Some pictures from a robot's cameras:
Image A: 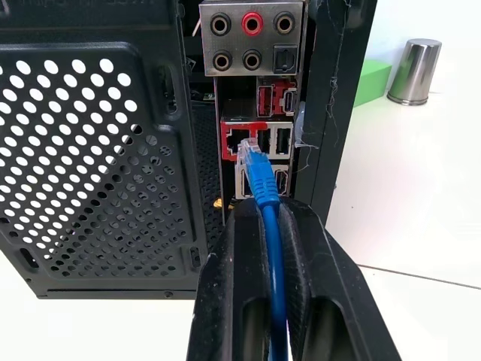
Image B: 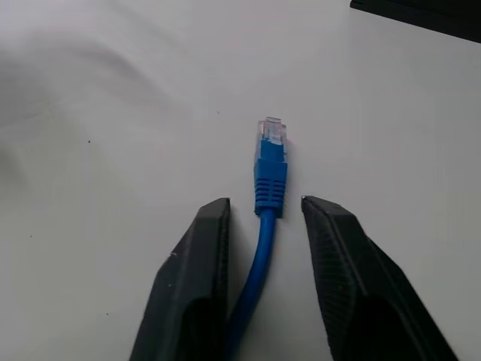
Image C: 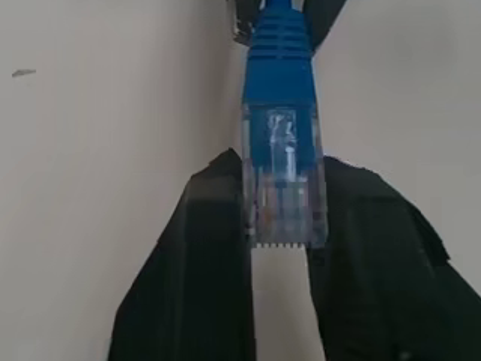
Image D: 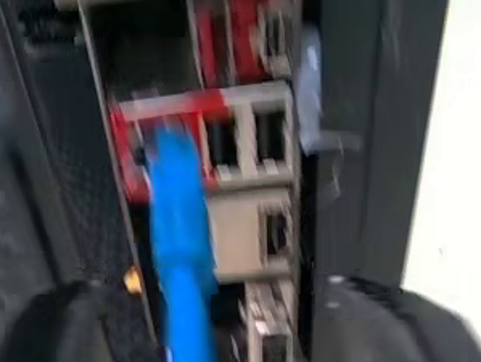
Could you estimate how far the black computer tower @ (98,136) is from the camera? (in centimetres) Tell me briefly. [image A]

13.3 centimetres or so.

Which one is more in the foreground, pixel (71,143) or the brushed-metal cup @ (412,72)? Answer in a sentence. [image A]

I'd say pixel (71,143).

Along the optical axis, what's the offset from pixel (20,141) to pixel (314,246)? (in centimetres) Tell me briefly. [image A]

-6.7 centimetres, approximately.

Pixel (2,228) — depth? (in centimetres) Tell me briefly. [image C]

About 15.0 centimetres.

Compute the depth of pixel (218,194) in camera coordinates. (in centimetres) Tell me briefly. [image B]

10.9 centimetres.

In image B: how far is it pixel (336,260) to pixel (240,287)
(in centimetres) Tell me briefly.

Roughly 3.2 centimetres.

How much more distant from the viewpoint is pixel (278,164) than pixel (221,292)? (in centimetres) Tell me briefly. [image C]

By about 2.0 centimetres.

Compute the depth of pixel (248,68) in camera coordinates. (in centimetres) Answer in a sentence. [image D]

The depth is 11.5 centimetres.

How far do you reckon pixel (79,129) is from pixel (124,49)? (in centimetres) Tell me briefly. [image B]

Somewhere around 7.0 centimetres.

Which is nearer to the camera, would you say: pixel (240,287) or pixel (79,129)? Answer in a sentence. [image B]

Pixel (240,287) is in front.

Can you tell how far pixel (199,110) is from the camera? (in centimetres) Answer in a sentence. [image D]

Pixel (199,110) sits about 11.8 centimetres away.

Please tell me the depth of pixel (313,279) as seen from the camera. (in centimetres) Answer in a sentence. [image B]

That's 8.9 centimetres.

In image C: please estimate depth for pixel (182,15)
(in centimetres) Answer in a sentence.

I'd estimate 18.5 centimetres.

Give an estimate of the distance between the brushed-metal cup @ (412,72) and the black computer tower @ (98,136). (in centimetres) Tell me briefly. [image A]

Best guess: 47.1 centimetres.

